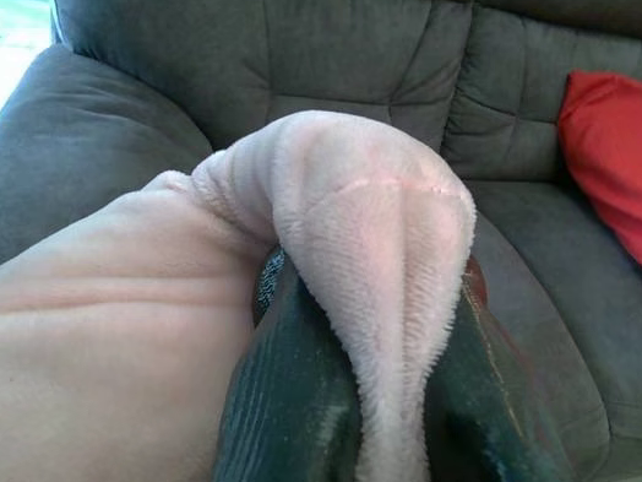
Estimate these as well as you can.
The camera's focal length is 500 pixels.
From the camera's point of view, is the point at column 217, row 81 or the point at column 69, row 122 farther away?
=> the point at column 217, row 81
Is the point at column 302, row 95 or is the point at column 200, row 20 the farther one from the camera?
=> the point at column 302, row 95
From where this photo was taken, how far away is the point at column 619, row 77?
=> 39.0 inches
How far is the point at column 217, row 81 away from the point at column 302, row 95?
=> 5.6 inches
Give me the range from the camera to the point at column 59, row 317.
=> 3.9 inches
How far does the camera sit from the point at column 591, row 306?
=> 29.8 inches
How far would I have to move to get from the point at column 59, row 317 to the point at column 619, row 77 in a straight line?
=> 45.9 inches
